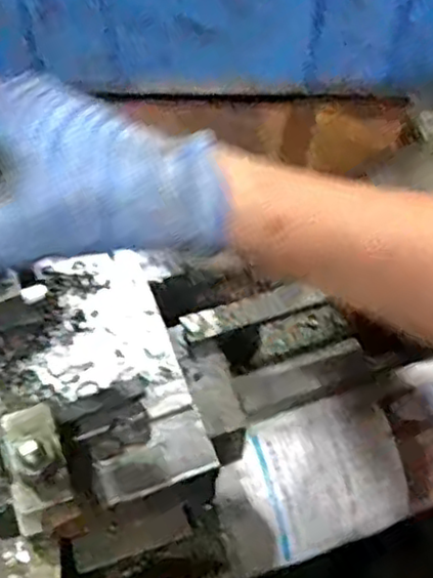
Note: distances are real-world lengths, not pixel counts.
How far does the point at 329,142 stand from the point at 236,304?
202 mm

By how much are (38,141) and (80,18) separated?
322 mm

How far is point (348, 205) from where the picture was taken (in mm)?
295

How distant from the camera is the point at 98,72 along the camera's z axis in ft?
1.900

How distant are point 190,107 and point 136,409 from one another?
304mm

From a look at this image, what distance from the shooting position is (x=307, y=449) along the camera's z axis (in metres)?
0.569

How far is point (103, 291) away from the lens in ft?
1.505

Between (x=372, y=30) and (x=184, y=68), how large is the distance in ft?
0.479

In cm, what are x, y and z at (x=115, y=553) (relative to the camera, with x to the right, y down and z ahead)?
(-5.9, 15.2, 41.1)

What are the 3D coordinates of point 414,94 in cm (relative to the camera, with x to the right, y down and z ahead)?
(16.3, -16.1, 60.7)

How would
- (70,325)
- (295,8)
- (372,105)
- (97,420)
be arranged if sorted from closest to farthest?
1. (97,420)
2. (70,325)
3. (295,8)
4. (372,105)

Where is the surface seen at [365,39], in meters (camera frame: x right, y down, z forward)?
(0.114, -0.191, 0.560)

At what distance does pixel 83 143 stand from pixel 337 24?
34.3 cm

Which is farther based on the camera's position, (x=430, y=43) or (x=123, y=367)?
(x=430, y=43)

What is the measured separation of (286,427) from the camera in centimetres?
57.3

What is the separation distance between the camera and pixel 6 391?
41.6cm

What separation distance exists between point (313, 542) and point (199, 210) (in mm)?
379

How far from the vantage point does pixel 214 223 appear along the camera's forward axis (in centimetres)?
27.7

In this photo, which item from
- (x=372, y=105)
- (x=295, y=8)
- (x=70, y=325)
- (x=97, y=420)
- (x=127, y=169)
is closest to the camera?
(x=127, y=169)

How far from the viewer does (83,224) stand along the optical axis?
0.269 m

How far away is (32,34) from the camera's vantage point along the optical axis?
55.3 centimetres

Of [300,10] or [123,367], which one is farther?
[300,10]
